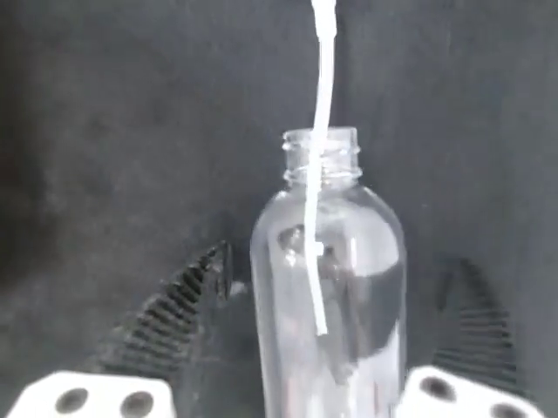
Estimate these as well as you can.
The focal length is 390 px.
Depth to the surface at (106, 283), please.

The depth is 4.7 in.

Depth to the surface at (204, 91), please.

The depth is 4.6 in.

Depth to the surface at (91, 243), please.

The depth is 4.6 in.

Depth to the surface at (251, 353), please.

The depth is 5.3 in.

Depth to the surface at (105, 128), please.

The depth is 4.4 in.

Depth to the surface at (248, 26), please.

The depth is 4.6 in.

